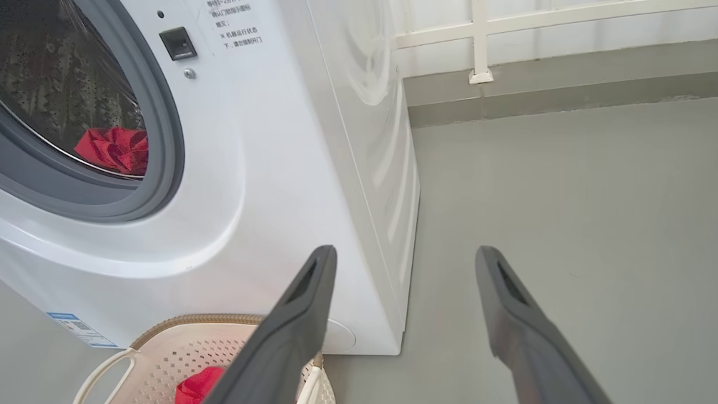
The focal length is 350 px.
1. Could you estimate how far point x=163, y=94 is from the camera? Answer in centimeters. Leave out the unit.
30.9
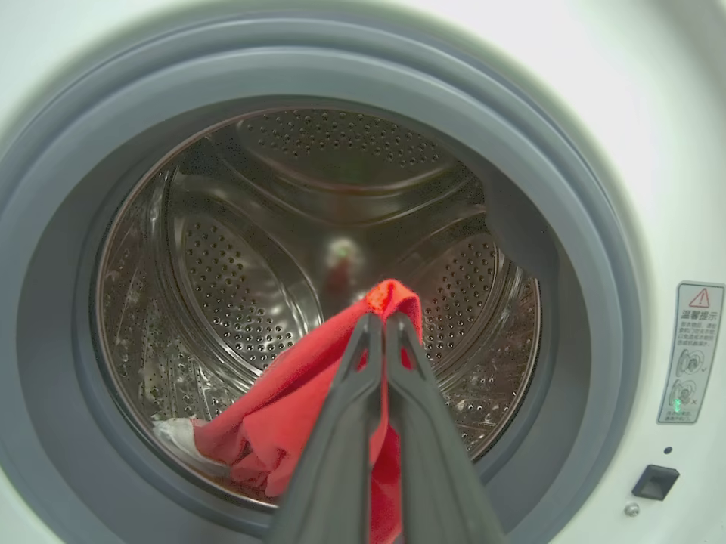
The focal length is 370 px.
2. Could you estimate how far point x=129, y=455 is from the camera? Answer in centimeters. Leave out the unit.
24.9
